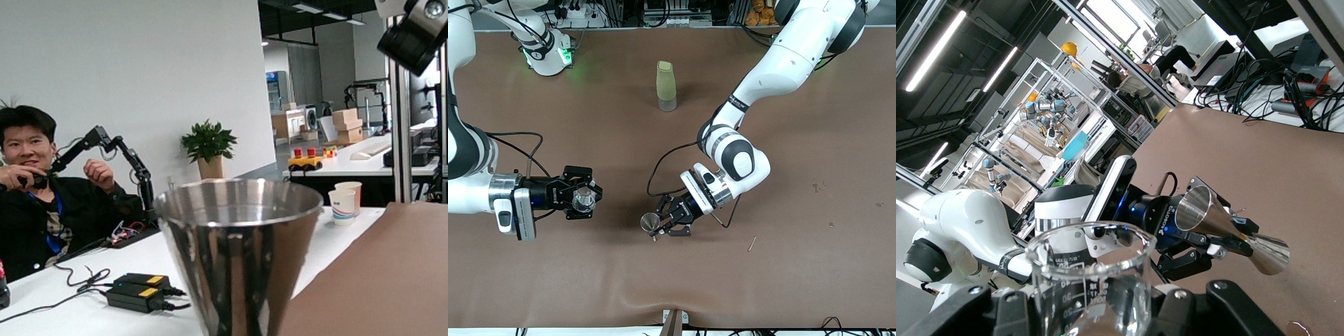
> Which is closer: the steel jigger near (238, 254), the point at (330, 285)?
The steel jigger near (238, 254).
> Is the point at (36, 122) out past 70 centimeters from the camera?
Yes.
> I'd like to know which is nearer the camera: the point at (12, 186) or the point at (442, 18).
The point at (442, 18).
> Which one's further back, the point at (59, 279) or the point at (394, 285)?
The point at (59, 279).
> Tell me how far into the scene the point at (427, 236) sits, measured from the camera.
93.2 centimeters.
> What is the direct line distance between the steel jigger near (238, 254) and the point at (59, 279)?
103.2 centimeters.
